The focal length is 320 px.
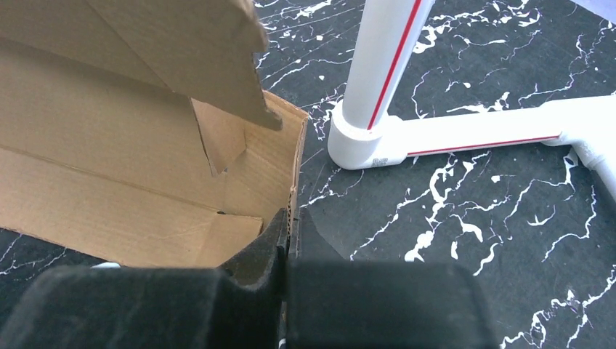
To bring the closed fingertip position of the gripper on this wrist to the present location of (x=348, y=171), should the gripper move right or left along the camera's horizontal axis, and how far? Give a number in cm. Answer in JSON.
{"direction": "right", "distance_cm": 3.6}

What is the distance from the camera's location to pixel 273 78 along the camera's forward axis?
0.260 m

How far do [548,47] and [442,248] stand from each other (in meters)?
0.244

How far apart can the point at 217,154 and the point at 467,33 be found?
28.1cm

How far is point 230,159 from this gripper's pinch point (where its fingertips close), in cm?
4.2

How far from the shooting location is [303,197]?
213mm

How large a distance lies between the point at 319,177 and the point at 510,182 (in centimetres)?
14.0

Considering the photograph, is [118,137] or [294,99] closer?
[118,137]

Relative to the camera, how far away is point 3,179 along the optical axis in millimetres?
201

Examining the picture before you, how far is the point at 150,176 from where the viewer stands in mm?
192

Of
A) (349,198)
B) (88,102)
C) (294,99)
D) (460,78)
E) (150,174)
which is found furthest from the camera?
(460,78)

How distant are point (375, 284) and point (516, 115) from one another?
0.806ft

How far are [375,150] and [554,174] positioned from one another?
0.146 meters

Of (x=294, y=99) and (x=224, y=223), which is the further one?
(x=294, y=99)

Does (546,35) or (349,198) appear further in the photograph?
(546,35)

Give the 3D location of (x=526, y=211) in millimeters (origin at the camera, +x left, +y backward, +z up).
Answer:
(-152, -218, -24)

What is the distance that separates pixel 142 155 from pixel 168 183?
0.024 meters

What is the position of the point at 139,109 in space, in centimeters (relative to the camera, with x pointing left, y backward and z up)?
(8.1, -15.0, 3.3)

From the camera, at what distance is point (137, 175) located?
7.67 inches

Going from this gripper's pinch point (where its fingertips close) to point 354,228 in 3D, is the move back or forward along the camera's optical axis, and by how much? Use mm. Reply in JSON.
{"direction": "forward", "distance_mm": 56}

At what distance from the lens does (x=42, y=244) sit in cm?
18.9

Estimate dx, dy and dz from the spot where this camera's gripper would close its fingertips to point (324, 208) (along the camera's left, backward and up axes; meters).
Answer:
(-0.018, -0.061, -0.003)

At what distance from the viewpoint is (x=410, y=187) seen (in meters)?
0.221

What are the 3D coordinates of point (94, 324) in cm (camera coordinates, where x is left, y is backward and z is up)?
(2.0, -2.9, -1.4)

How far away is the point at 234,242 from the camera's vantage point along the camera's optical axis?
193mm

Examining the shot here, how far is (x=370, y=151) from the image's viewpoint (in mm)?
194

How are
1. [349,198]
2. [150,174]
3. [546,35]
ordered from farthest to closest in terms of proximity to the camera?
[546,35] > [349,198] > [150,174]
